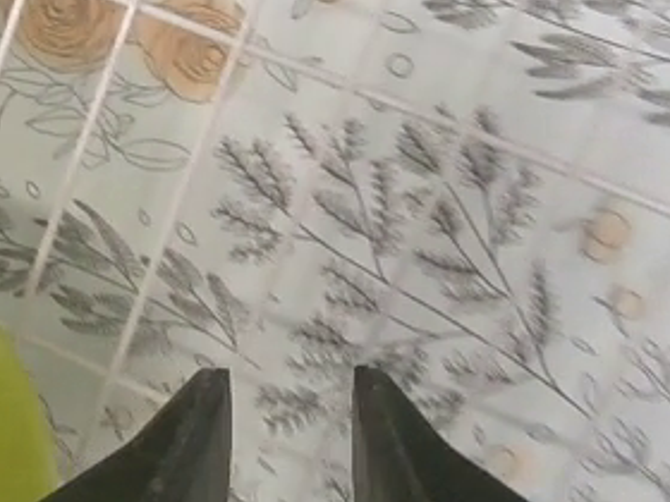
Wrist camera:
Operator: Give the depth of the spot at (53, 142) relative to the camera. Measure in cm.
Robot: Measured from the camera, the spot at (53, 142) is 26.7 centimetres away.
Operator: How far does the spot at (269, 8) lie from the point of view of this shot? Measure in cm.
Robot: Seen from the camera, the spot at (269, 8) lies at a depth of 25.4 centimetres.
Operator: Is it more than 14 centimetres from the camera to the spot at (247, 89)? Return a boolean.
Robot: true
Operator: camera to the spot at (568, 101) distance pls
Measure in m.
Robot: The estimated depth of the spot at (568, 101) from the camera is 0.245 metres.
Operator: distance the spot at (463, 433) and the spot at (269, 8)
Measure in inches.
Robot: The real-world distance between the spot at (463, 433) and the spot at (269, 8) is approximately 5.0 inches.
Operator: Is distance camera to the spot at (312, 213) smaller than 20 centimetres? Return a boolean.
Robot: false
